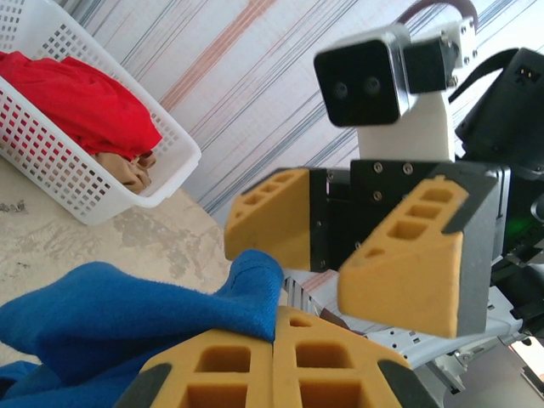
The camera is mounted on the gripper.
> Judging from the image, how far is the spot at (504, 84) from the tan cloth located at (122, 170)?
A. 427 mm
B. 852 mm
A. 427 mm
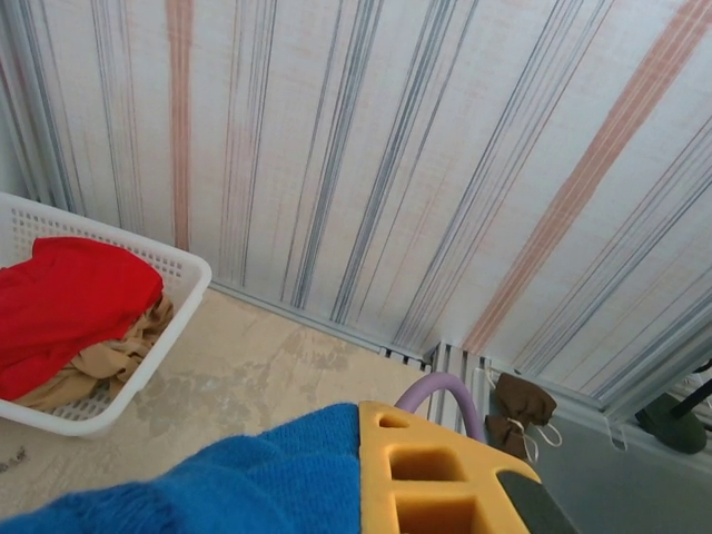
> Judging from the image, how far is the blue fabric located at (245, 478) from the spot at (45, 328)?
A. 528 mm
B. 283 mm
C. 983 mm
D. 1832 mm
A. 528 mm
